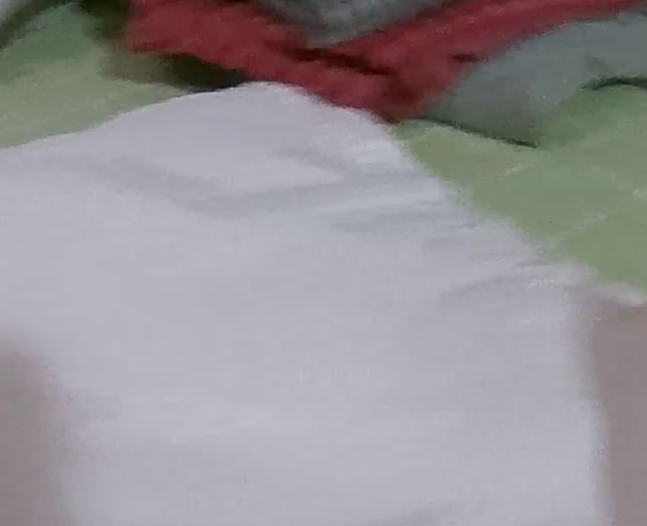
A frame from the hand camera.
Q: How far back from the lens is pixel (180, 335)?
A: About 9.0 in
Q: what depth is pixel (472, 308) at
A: About 9.6 in
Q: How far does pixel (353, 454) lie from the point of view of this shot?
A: About 7.5 in
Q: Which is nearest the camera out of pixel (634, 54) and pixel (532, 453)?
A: Pixel (532, 453)
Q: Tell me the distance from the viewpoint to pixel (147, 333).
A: About 9.0 in
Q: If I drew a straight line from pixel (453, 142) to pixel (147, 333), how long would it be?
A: About 7.0 in
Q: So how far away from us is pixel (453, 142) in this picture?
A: About 13.3 in
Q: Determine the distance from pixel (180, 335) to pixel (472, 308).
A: About 3.8 in
